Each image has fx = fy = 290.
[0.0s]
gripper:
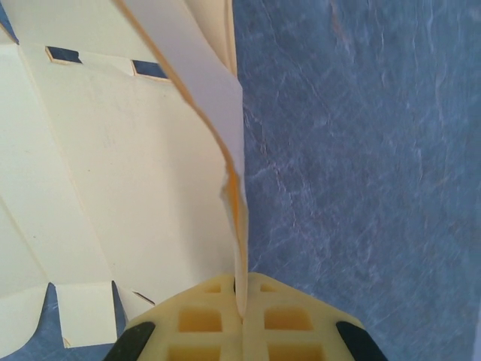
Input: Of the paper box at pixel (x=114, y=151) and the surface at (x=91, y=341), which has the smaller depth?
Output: the paper box at pixel (x=114, y=151)
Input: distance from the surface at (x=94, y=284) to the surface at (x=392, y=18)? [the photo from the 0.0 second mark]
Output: approx. 31.0 cm
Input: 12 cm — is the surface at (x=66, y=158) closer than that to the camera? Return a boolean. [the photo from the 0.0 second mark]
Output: false
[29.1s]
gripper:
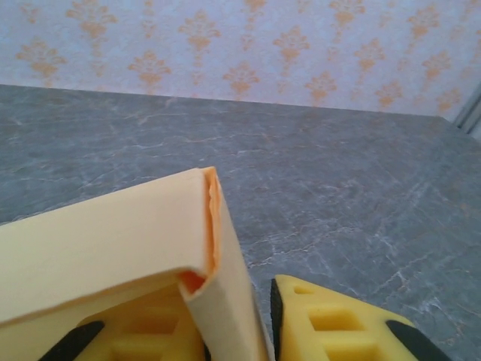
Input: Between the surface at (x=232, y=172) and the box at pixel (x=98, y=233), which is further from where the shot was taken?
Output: the surface at (x=232, y=172)
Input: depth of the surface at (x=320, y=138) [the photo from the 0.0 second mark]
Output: approx. 24.6 cm
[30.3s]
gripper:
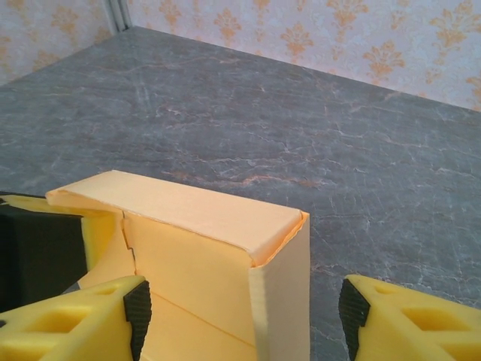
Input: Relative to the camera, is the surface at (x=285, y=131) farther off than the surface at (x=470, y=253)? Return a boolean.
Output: true
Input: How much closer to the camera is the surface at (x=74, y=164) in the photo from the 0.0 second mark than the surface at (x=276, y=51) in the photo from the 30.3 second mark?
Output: 34.8 cm
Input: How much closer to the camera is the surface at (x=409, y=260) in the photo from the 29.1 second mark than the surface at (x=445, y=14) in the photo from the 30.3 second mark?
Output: 9.1 cm
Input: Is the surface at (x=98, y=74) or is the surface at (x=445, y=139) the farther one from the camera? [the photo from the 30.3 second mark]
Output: the surface at (x=98, y=74)
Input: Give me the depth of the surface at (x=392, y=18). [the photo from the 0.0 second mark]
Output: approx. 24.4 cm
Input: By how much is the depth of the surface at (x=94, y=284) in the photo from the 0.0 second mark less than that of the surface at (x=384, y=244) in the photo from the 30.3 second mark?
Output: 6.7 cm
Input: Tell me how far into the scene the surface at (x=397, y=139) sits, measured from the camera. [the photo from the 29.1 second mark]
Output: approx. 48.4 cm
